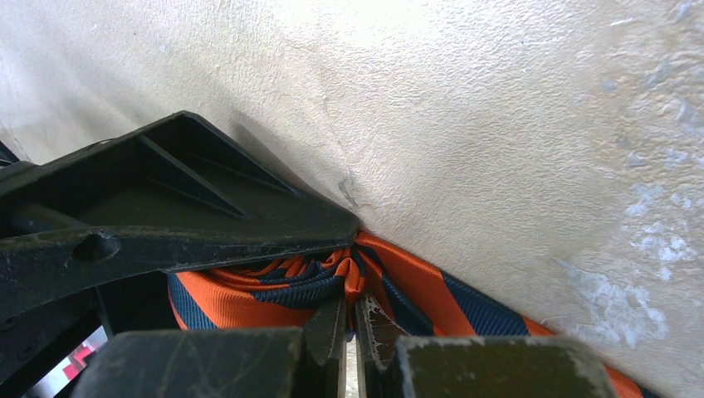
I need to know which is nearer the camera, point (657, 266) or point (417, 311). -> Point (657, 266).
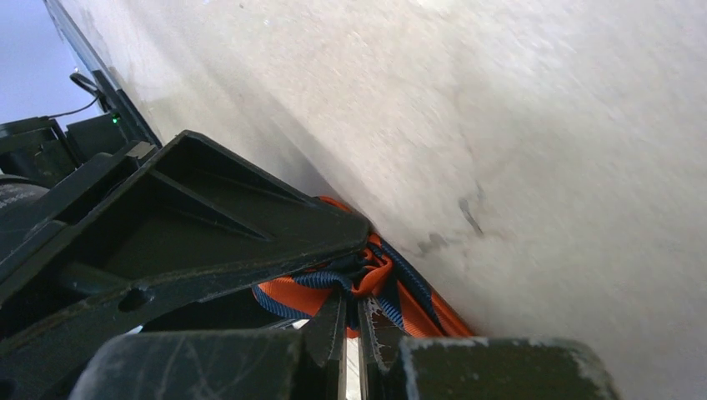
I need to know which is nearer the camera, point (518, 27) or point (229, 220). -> Point (518, 27).
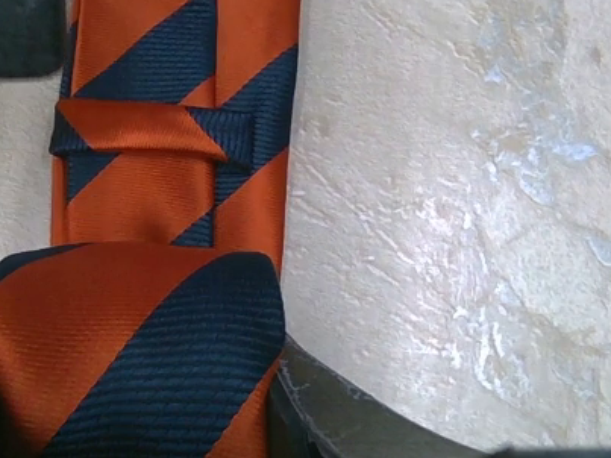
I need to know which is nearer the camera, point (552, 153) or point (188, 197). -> Point (188, 197).
